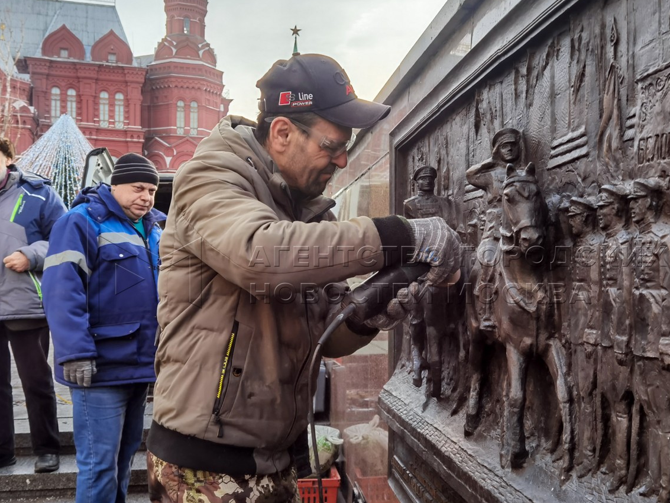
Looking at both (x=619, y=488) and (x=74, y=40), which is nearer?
(x=619, y=488)

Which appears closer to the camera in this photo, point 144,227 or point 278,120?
point 278,120

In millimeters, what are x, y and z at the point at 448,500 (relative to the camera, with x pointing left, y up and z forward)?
(-486, -1065, 2702)

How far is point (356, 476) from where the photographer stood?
496 centimetres

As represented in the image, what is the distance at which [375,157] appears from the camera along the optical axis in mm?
4821

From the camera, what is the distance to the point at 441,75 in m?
3.18

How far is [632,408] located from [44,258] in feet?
14.8

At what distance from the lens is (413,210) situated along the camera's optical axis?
3.09 m

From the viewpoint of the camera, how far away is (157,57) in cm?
3702

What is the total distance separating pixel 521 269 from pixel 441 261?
278 millimetres

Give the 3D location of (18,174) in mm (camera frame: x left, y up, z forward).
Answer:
(2489, 605, 5293)

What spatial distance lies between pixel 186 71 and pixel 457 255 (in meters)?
36.5

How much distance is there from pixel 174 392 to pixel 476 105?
1.66 metres

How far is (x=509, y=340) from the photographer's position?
2135 mm

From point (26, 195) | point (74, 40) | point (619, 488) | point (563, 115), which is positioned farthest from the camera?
point (74, 40)

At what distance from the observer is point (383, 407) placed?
3.57m

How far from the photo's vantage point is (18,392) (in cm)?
806

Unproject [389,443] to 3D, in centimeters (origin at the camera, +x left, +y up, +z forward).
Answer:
(-33, -114, 380)

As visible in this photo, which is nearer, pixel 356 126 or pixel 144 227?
pixel 356 126

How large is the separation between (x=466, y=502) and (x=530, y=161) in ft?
4.31

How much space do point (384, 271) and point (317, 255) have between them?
0.45 metres

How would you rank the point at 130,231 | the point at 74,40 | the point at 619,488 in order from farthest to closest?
the point at 74,40, the point at 130,231, the point at 619,488

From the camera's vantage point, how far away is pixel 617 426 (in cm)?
164
